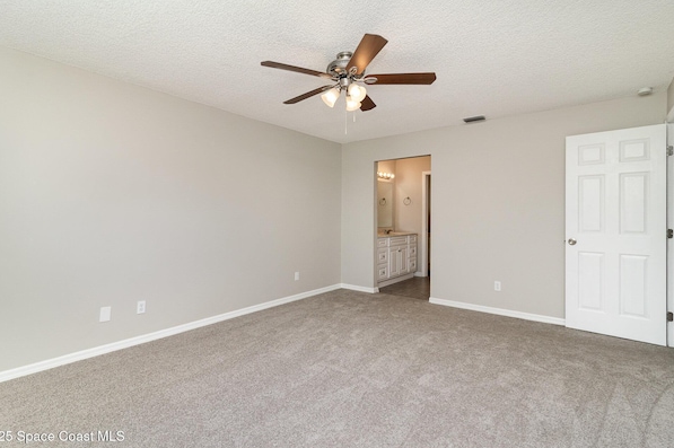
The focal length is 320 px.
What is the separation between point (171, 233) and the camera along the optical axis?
3.30 metres

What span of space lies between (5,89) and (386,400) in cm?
358

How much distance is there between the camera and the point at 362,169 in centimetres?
533

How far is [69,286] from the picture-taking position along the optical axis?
2.65 metres

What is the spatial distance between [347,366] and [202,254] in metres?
2.03

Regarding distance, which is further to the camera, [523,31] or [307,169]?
[307,169]

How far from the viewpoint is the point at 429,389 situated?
228 centimetres

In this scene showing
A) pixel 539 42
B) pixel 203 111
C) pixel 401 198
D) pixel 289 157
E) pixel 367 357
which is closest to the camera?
pixel 539 42

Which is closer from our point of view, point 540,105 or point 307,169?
point 540,105

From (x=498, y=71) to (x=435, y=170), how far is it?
1.92 m

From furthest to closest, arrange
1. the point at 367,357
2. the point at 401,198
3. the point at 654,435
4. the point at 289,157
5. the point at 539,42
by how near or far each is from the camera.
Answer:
1. the point at 401,198
2. the point at 289,157
3. the point at 367,357
4. the point at 539,42
5. the point at 654,435

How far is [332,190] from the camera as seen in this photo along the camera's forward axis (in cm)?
539

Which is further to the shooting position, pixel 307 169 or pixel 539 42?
pixel 307 169

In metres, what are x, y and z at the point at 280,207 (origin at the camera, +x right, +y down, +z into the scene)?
(-0.80, -0.25, 4.49)

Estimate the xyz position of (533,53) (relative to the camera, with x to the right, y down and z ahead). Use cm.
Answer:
(150, -131, 244)

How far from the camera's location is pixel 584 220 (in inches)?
137

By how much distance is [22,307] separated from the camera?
244 centimetres

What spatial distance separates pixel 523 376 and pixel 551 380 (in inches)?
7.1

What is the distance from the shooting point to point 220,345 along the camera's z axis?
9.91 ft

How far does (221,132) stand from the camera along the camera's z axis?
12.3 ft

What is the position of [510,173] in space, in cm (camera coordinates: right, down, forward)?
(216, -64, 401)

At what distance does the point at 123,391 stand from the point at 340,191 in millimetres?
4065

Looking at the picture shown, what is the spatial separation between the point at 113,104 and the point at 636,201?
5.09m
